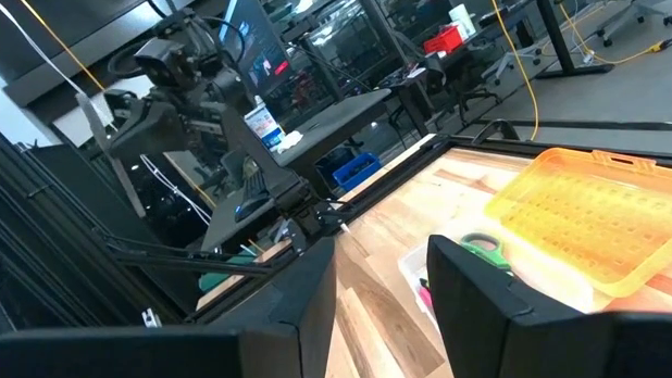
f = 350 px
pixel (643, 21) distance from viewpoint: 2922 millimetres
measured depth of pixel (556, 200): 433 millimetres
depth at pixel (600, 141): 1927 millimetres
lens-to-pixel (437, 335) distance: 380 millimetres
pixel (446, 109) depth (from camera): 3547 millimetres
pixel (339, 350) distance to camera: 452 millimetres
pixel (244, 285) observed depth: 784 millimetres
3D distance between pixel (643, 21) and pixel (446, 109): 1763 millimetres
